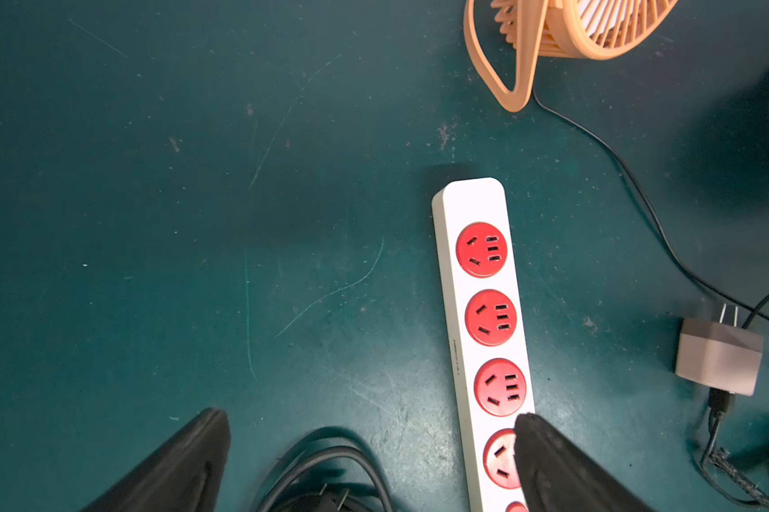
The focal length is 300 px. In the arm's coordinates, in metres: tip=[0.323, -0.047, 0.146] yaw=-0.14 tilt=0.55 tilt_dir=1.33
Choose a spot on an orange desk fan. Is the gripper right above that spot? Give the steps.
Orange desk fan: at (550, 27)
Where the gripper would land: (360, 344)
Gap right in the picture ≈ 0.116 m
Gap up in the picture ≈ 0.190 m
Picture right, in the arm's axes = (cos(yaw), sin(yaw)) = (cos(-0.14), sin(-0.14)) = (0.990, -0.140)
Picture up, in the arm's axes = (-sin(yaw), cos(yaw)) = (0.140, 0.990)
Move = gap right × picture right + gap up × picture up = 0.116 × (0.990, -0.140) + 0.190 × (0.140, 0.990) = (0.141, 0.172) m
Target = tip + move = (0.323, -0.047) + (0.141, 0.172) = (0.464, 0.125) m
Length of the move = √(0.141² + 0.172²) = 0.222 m
Lined up (within 0.02 m)? 0.222 ≥ 0.02, so no
